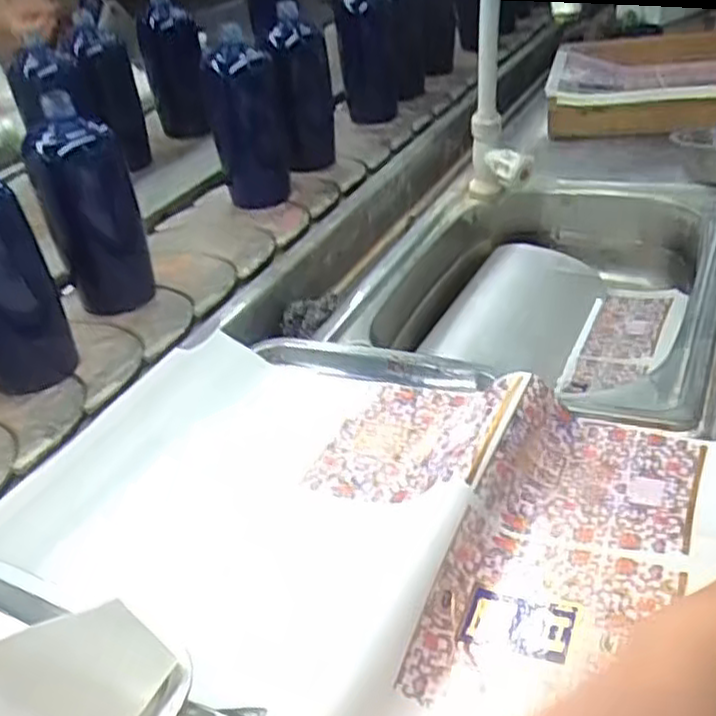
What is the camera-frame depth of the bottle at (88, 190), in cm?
71.3
